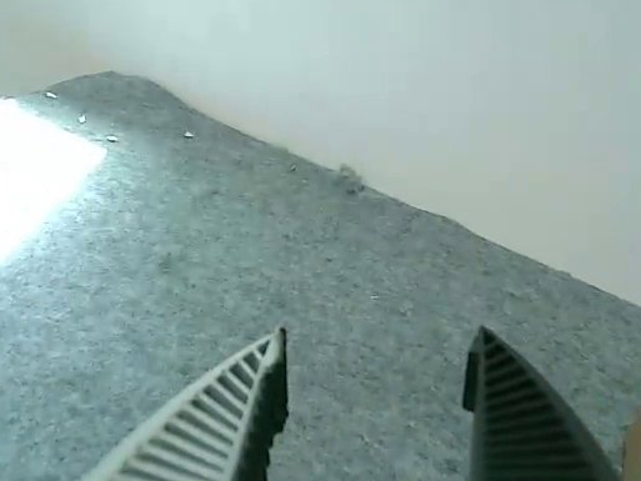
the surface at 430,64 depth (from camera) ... 48 cm
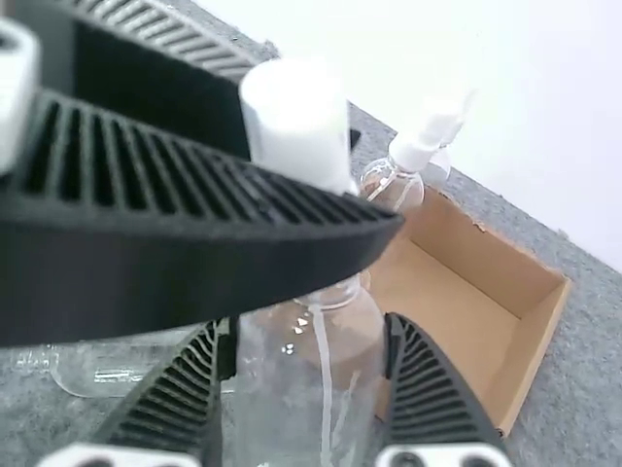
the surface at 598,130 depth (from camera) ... 40 cm
